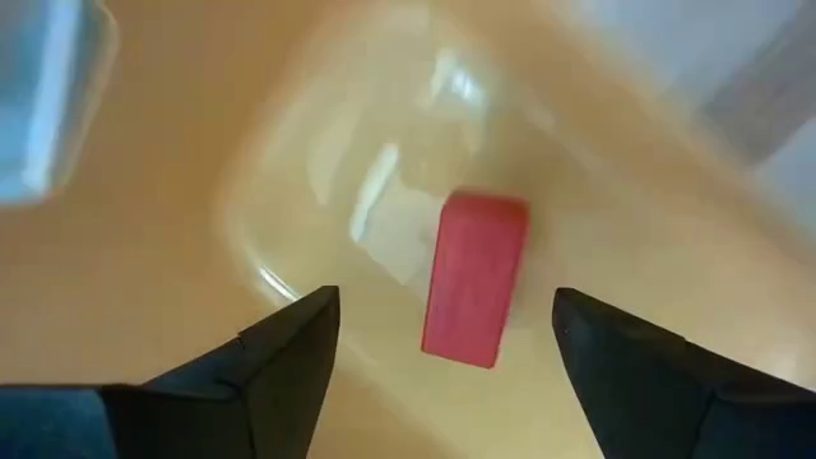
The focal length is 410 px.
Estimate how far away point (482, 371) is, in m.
0.207
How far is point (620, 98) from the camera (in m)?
0.156
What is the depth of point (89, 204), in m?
0.136
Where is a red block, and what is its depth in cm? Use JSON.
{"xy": [472, 277], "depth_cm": 14.9}
